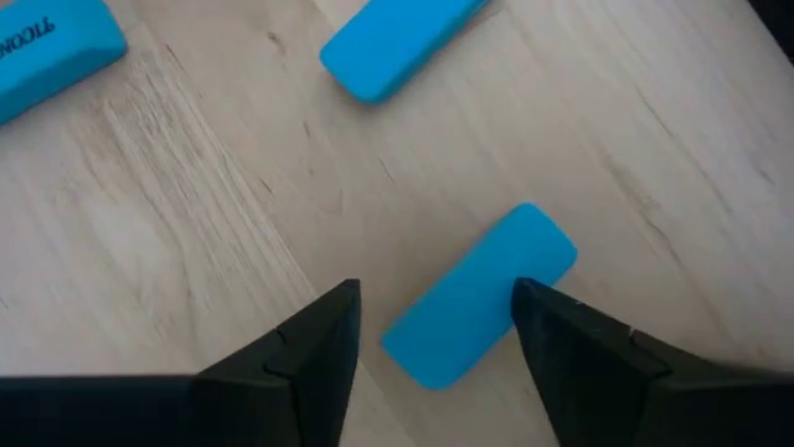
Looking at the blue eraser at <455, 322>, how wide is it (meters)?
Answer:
0.020 meters
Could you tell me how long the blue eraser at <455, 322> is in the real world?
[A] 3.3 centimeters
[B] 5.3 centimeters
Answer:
B
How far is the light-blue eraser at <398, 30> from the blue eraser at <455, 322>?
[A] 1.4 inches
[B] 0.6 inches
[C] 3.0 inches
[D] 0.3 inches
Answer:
C
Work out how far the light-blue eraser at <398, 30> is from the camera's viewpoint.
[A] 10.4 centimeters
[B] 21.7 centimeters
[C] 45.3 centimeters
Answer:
A
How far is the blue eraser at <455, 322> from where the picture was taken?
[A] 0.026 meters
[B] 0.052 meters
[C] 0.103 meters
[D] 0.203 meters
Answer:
C
